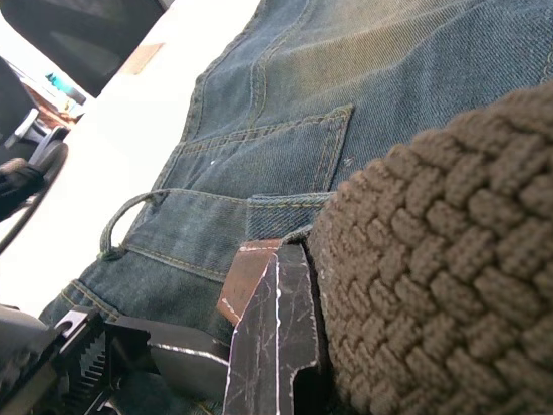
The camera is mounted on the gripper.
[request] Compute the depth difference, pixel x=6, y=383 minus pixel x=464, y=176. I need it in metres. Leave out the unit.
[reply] 0.051
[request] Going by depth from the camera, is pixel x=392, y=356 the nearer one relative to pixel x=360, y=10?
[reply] yes
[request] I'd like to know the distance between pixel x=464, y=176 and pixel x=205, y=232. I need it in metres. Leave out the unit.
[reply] 0.165
